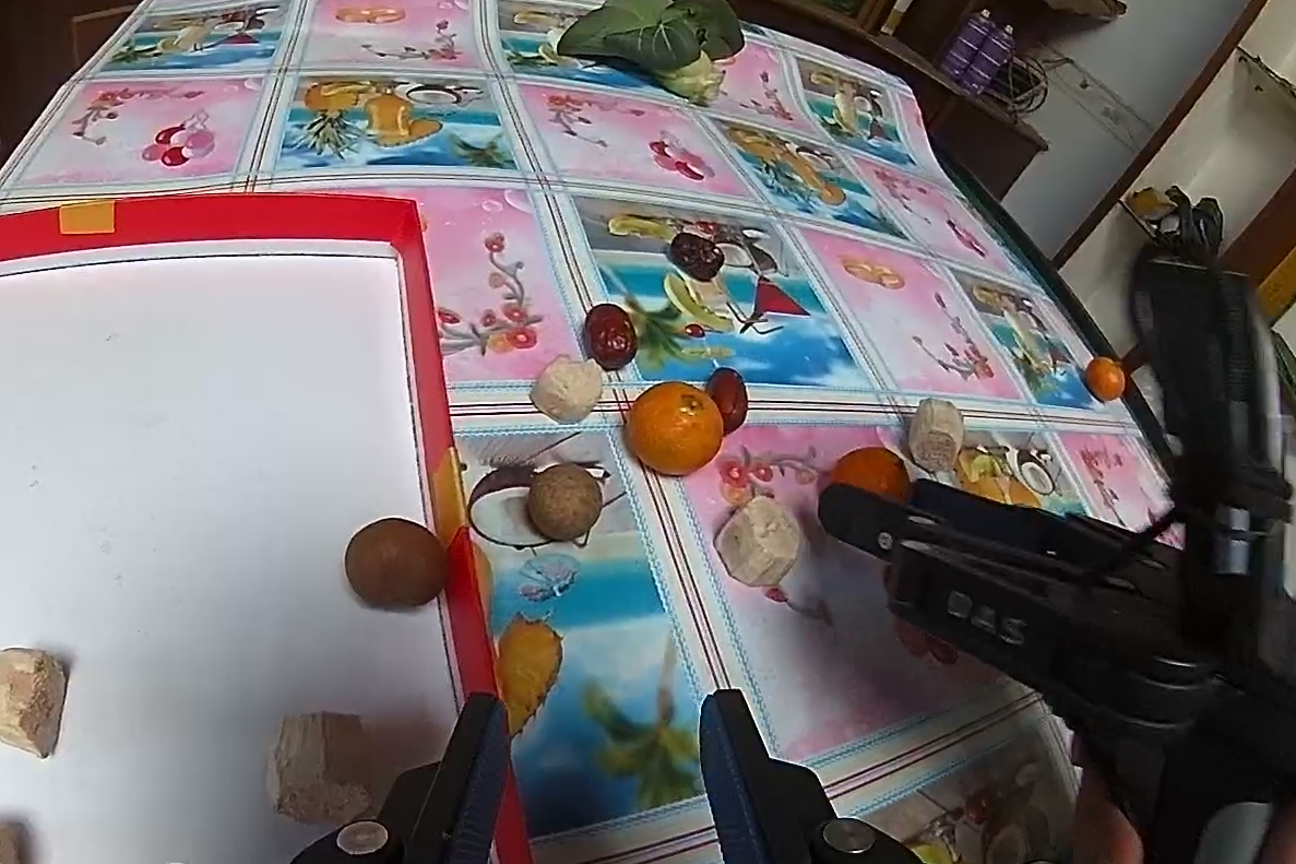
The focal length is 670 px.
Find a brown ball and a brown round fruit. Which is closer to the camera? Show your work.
Brown ball: at (396, 567), depth ≈ 16.6 cm
Brown round fruit: at (608, 331), depth ≈ 24.8 cm
Comparison: 16.6 < 24.8
Answer: brown ball
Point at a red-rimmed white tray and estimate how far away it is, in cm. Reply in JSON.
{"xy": [111, 435], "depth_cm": 16.8}
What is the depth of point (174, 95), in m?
0.276
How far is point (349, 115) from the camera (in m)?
0.306
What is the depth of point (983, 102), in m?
1.292
